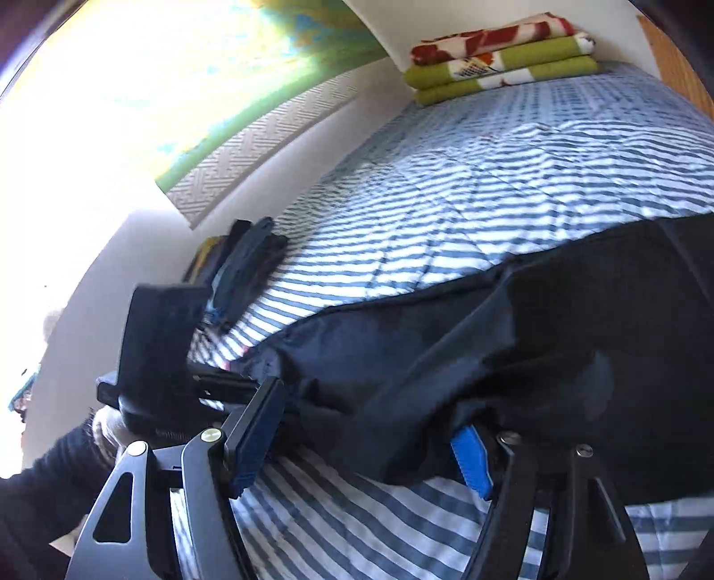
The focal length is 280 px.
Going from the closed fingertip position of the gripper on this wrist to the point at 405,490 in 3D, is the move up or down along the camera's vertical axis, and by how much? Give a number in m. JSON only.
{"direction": "down", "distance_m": 0.083}

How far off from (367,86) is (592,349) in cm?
152.6

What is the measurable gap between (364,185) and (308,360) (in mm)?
489

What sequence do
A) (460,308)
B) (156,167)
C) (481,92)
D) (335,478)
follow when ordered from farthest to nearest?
1. (481,92)
2. (156,167)
3. (460,308)
4. (335,478)

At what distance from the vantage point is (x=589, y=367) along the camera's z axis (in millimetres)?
122

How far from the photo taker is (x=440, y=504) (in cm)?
13.2

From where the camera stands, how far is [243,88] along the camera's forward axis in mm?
678

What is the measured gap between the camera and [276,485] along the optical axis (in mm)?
209

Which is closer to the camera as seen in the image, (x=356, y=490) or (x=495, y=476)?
(x=495, y=476)

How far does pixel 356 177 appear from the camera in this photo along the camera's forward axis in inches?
28.92

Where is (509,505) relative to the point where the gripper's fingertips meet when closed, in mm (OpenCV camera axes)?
(39, 15, -79)

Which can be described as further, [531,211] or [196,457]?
[531,211]

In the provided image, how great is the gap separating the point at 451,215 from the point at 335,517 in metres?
0.353

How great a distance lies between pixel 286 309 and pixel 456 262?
26.8 centimetres

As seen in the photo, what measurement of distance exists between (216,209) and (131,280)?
1.074 feet

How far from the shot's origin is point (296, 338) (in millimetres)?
336

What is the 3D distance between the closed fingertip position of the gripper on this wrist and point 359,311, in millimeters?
172

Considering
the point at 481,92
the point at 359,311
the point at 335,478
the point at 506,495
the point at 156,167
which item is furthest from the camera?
the point at 481,92

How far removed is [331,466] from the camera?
19.5cm

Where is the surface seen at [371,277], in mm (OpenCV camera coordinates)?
(17, -38, 346)

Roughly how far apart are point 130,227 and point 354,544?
2.790ft

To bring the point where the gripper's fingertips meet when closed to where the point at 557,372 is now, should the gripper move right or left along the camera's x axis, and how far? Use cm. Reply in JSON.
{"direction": "right", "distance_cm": 12.0}

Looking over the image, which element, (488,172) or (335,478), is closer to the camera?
(335,478)

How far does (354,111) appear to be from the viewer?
1050mm

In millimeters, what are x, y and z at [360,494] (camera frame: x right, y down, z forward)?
(2, 133, 165)

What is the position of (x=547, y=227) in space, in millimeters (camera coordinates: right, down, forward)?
(188, -79, 218)

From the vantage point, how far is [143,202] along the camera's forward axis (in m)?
0.561
